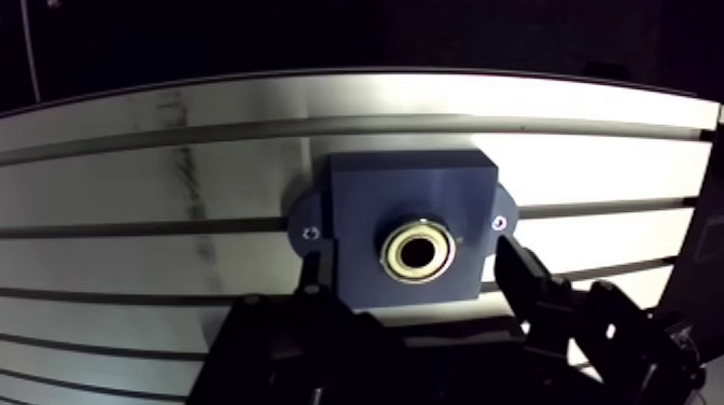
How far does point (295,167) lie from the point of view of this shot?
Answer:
Roughly 19.6cm.
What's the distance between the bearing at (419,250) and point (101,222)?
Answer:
Roughly 17.1cm.
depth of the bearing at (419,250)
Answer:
Roughly 18.6cm.
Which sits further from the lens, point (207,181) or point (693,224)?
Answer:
Point (693,224).
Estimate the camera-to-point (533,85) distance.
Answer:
Roughly 18.3cm.
